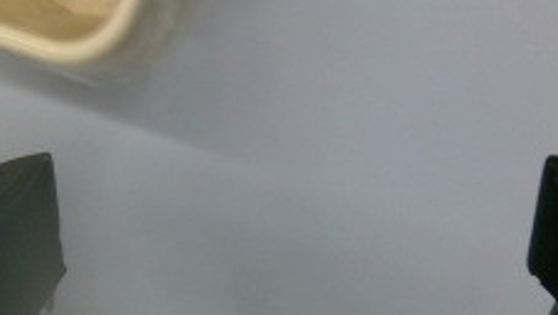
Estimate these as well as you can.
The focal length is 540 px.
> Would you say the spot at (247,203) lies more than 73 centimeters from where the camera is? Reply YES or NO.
NO
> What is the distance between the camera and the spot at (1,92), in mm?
333 millimeters
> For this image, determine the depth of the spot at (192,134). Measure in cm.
35.2 centimeters
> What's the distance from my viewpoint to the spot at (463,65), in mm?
366 millimeters
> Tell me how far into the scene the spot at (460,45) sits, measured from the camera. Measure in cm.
36.4 centimeters
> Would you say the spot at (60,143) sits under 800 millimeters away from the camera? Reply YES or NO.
YES
